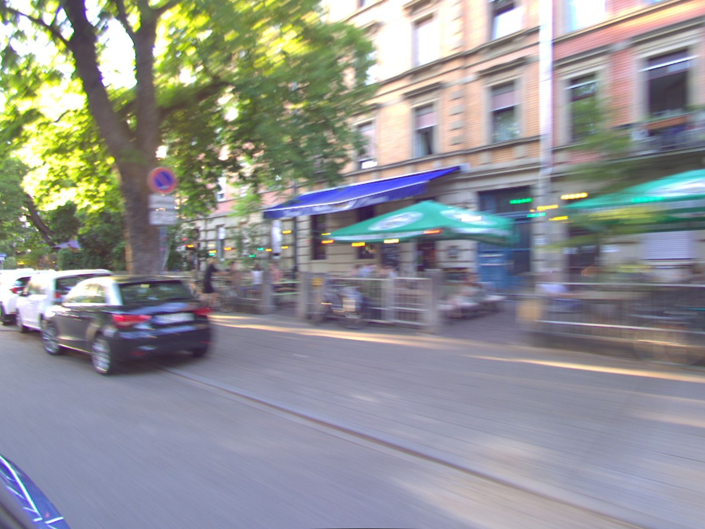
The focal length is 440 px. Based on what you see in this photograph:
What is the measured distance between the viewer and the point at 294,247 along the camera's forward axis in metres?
22.5

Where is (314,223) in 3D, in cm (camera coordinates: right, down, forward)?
(-188, -197, 2186)

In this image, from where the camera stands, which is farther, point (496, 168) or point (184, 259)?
point (184, 259)

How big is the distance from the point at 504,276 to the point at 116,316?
12300 millimetres

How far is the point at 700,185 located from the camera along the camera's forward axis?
23.4 feet

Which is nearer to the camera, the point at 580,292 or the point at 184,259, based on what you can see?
the point at 580,292

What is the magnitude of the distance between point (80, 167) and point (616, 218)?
52.5ft

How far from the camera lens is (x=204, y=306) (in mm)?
7244

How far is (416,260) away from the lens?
57.3 ft

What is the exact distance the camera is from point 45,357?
794cm

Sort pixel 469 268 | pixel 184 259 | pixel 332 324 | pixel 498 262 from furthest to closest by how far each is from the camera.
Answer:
1. pixel 184 259
2. pixel 498 262
3. pixel 469 268
4. pixel 332 324

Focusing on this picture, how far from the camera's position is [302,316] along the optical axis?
11.2 m

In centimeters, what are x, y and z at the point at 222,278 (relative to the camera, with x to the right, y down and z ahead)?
(-417, 43, 1430)

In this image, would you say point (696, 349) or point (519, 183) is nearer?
point (696, 349)

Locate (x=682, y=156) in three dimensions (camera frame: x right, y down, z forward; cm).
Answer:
(846, -270, 1098)

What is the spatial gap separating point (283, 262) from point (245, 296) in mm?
9525

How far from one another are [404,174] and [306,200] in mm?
4973

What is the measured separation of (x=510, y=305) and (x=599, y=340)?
22.1 ft

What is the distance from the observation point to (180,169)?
16.1 m

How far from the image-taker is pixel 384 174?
60.0ft

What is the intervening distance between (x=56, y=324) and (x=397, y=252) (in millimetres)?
12201

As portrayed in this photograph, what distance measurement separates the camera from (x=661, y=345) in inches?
238

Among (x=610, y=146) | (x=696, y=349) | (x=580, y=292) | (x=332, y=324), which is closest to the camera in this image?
(x=696, y=349)
